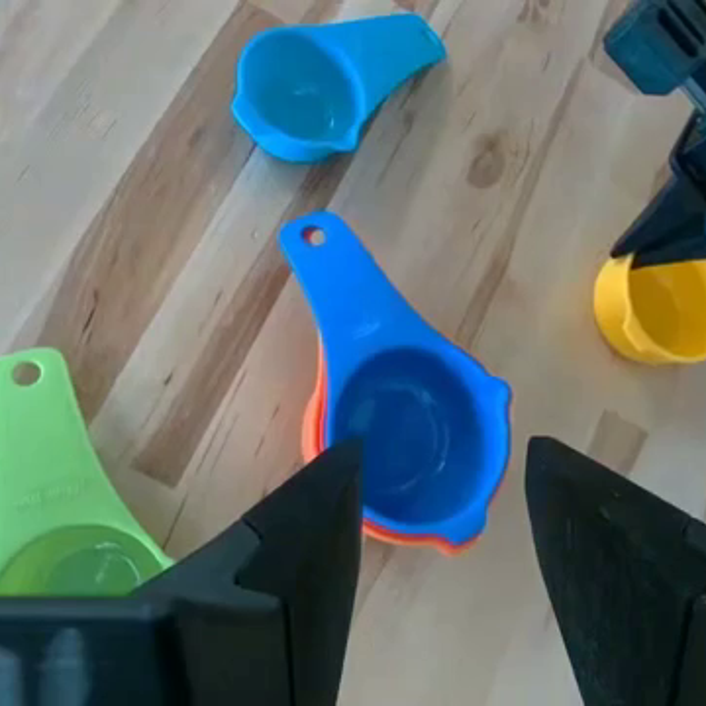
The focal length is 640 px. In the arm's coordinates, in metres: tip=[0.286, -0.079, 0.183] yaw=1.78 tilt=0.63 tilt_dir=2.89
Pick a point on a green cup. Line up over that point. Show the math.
Green cup: at (59, 540)
Spot straight below the gripper: (287, 485)
Error right in the picture ≈ -0.088 m
Error up in the picture ≈ -0.021 m
Picture right, in the arm's axes = (cos(yaw), sin(yaw)) = (cos(1.78), sin(1.78)) = (-0.208, 0.978)
Picture up, in the arm's axes = (-sin(yaw), cos(yaw)) = (-0.978, -0.208)
Move = error right · picture right + error up · picture up = -0.088 · (-0.208, 0.978) + (-0.021) · (-0.978, -0.208) = (0.039, -0.082) m
Target = tip + move = (0.286, -0.079) + (0.039, -0.082) = (0.325, -0.161) m
Distance to move = √(0.039² + (-0.082)²) = 0.091 m
Lined up already (within 0.02 m)? 0.091 ≥ 0.02, so no
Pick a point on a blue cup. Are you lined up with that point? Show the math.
Blue cup: at (410, 420)
Spot straight below the gripper: (287, 485)
Error right in the picture ≈ 0.049 m
Error up in the picture ≈ 0.027 m
Picture right, in the arm's axes = (cos(yaw), sin(yaw)) = (cos(1.78), sin(1.78)) = (-0.208, 0.978)
Picture up, in the arm's axes = (-sin(yaw), cos(yaw)) = (-0.978, -0.208)
Move = error right · picture right + error up · picture up = 0.049 · (-0.208, 0.978) + 0.027 · (-0.978, -0.208) = (-0.037, 0.042) m
Target = tip + move = (0.286, -0.079) + (-0.037, 0.042) = (0.249, -0.037) m
Distance to move = √((-0.037)² + 0.042²) = 0.056 m
Lined up (within 0.02 m)? 0.056 ≥ 0.02, so no
